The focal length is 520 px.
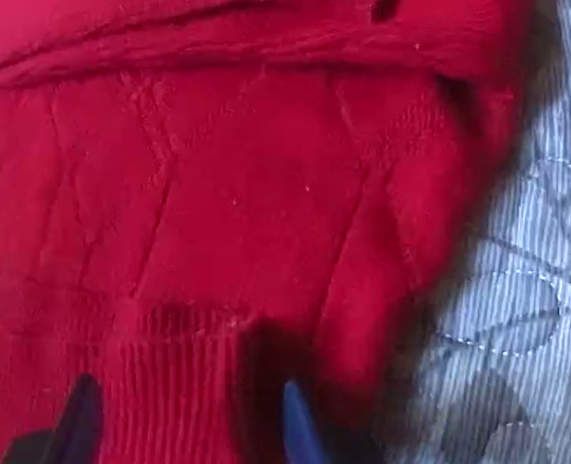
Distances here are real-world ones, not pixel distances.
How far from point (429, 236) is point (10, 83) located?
182mm

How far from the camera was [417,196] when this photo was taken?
12.8 centimetres

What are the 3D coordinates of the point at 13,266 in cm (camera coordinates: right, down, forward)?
(-10.3, 1.2, 18.0)

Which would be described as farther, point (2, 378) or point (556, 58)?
point (2, 378)

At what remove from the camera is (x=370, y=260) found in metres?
0.129

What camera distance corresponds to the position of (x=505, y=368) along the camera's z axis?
115 mm

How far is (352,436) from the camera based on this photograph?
94 millimetres

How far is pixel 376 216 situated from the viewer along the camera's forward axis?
13.2cm

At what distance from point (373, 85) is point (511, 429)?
95 millimetres

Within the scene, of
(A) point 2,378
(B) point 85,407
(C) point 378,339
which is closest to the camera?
(B) point 85,407

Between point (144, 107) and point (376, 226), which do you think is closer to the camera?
point (376, 226)

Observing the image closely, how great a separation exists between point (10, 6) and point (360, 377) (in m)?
0.221

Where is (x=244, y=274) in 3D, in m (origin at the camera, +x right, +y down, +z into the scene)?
(-0.011, 0.011, 0.139)

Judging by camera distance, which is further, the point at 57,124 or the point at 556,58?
the point at 57,124

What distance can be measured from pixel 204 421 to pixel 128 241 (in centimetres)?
6.3

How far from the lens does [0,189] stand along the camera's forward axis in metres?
0.193

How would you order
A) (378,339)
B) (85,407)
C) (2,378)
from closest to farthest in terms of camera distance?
(85,407), (378,339), (2,378)

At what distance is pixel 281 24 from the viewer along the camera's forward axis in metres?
0.151

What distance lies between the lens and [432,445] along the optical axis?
117 millimetres

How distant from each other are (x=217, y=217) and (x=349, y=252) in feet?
0.131

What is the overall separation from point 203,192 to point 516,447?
11.0cm

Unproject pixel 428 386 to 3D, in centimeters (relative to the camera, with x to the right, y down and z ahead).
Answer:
(3.6, 3.7, 12.2)

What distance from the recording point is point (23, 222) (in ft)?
0.602
